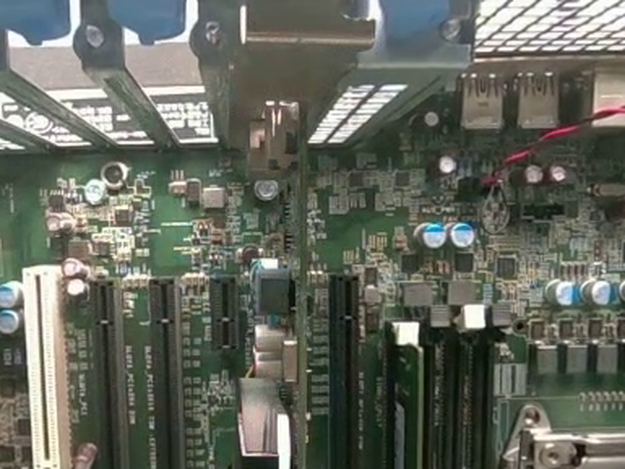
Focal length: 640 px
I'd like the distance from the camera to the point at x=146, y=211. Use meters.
Around 0.218 meters
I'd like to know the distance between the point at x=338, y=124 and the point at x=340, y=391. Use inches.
Around 3.7 inches
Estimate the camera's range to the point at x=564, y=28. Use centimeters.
Around 17.2 centimeters
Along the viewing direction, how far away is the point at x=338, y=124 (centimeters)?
Around 17.8 centimeters
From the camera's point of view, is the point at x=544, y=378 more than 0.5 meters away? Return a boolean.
False
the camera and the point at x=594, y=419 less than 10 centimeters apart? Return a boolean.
False
